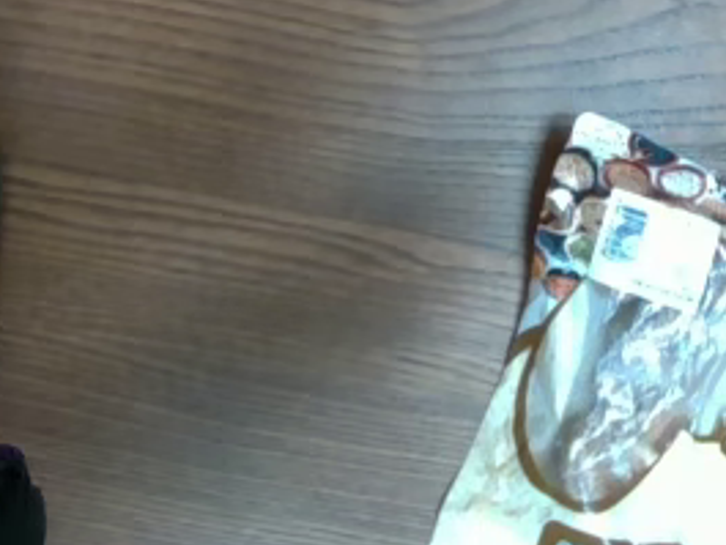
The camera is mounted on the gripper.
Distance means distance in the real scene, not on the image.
Now find how far the point at (223, 417) is from the point at (99, 80). Roughly is fine. Reply in plain English.

Straight line: 0.16 m.

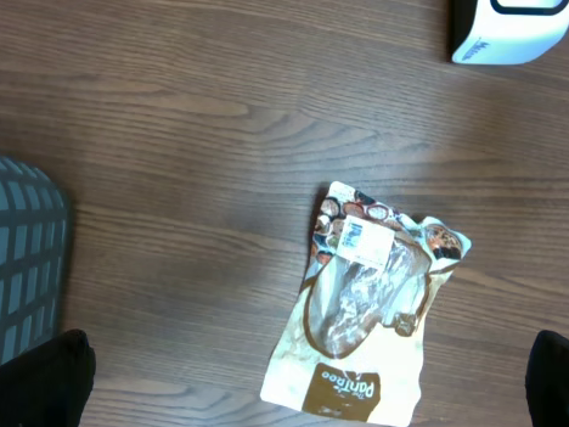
Now find how far the point at (17, 28) is from the point at (531, 144). Roughly is fine. Reply in plain English.

Straight line: 0.52 m.

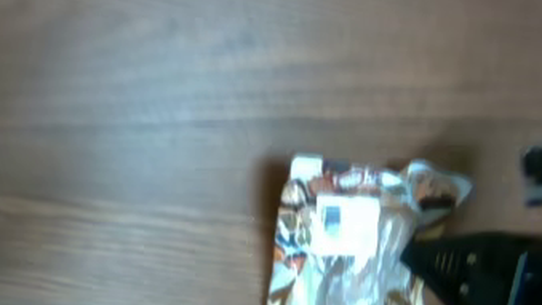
Now find how far the point at (464, 246) is from the point at (347, 275). Roughly is fine. Reply in plain English.

Straight line: 0.08 m.

